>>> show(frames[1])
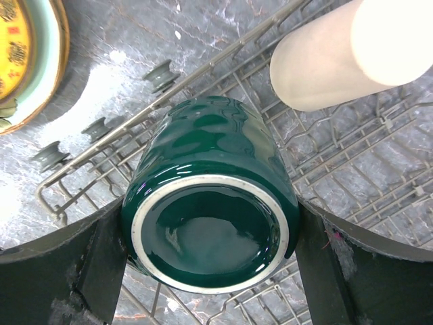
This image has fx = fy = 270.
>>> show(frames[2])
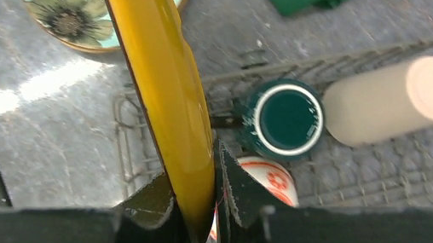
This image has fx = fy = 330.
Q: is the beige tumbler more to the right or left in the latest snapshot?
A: right
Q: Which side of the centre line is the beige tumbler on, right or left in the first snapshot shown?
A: right
